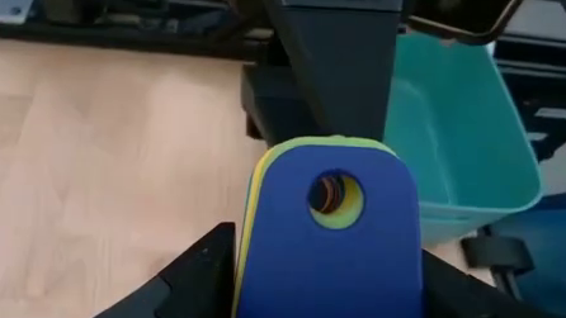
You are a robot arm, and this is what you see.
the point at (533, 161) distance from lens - 11 in
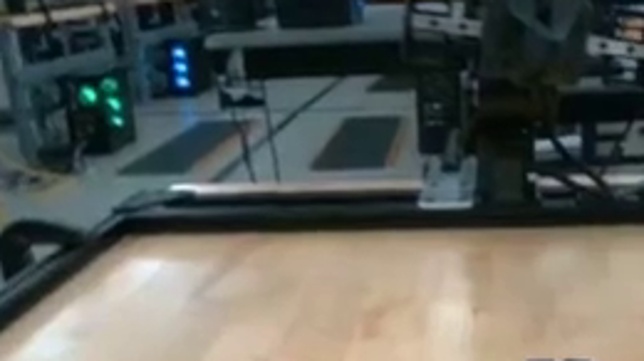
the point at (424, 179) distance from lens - 33 in
